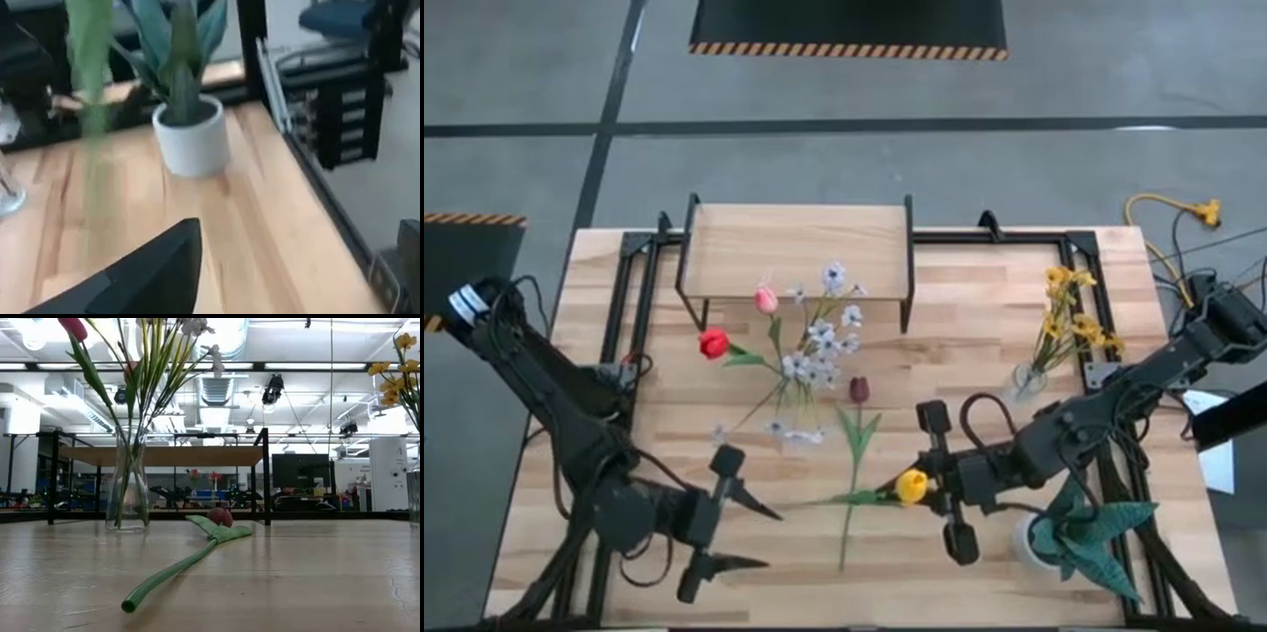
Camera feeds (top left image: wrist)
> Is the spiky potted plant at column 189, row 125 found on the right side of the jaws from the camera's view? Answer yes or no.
no
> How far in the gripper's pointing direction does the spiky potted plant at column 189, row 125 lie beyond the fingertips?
Approximately 41.4 centimetres.
